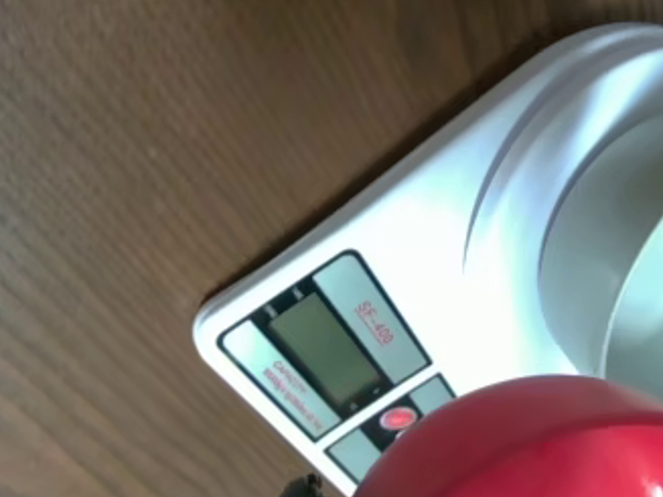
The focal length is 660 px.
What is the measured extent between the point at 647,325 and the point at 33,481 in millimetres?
239

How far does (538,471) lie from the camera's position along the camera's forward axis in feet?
0.309

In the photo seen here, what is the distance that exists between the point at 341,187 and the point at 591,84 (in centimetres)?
8.7

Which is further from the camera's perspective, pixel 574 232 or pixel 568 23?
pixel 568 23

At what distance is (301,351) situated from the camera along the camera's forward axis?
0.227 metres

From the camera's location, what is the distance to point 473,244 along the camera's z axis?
0.727 ft

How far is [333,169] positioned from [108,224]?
0.074 metres

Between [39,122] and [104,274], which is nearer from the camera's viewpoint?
[39,122]

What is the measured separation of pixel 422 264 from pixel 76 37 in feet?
0.409

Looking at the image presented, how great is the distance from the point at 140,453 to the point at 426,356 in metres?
0.111

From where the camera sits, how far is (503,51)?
0.759 ft

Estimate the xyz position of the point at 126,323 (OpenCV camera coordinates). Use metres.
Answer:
(-0.066, 0.025, 0.215)

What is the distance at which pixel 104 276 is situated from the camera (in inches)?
8.09

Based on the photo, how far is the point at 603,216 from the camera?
195 millimetres

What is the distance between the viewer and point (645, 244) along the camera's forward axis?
0.174m

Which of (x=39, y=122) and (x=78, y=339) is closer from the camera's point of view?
(x=39, y=122)

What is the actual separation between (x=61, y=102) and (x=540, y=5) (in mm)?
159

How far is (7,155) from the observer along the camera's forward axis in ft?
0.594

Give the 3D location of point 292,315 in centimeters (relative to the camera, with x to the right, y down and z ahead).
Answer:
(-1.3, 2.2, 21.8)

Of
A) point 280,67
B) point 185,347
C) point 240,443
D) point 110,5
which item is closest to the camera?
point 110,5

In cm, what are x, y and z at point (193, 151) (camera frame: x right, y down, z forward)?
(-4.1, -2.9, 20.1)

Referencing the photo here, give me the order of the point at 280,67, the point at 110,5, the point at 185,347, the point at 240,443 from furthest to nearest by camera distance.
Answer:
the point at 240,443 → the point at 185,347 → the point at 280,67 → the point at 110,5

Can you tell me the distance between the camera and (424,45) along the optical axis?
21.9cm
